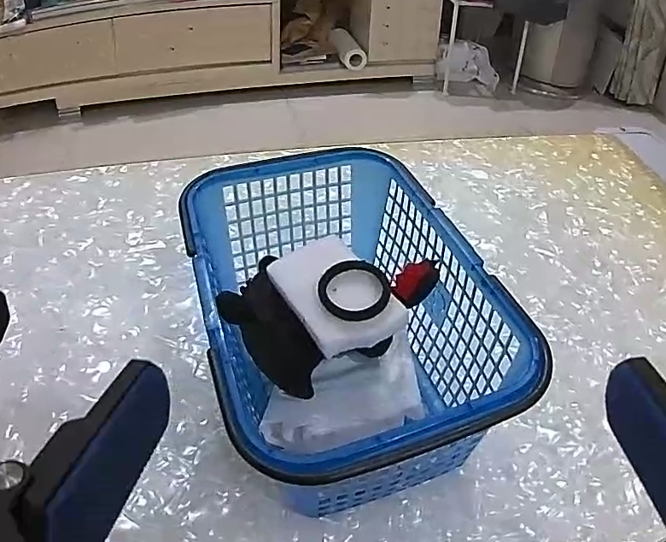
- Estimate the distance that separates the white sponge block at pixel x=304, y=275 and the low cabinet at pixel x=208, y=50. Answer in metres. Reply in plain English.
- That's roughly 1.69 m.
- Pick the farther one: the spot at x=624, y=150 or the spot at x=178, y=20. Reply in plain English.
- the spot at x=178, y=20
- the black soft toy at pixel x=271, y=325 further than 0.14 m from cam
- Yes.
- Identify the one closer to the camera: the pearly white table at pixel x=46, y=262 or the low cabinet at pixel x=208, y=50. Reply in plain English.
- The pearly white table is closer to the camera.
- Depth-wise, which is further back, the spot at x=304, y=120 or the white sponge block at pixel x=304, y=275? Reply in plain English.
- The spot at x=304, y=120 is farther.
